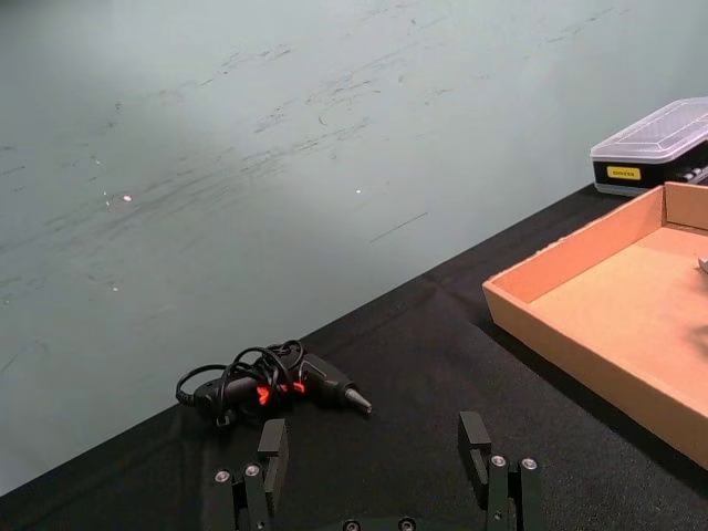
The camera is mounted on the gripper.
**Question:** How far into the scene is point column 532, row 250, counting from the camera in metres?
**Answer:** About 0.443 meters.

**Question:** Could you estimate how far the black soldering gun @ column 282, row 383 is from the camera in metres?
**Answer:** I'd estimate 0.354 meters.

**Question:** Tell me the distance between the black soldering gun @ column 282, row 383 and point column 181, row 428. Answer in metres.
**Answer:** Approximately 0.119 meters.

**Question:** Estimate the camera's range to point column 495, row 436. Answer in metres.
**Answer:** Approximately 0.271 meters.

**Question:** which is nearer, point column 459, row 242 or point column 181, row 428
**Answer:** The closer one is point column 181, row 428.

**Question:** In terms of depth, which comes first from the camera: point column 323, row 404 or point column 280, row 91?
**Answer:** Closer: point column 323, row 404

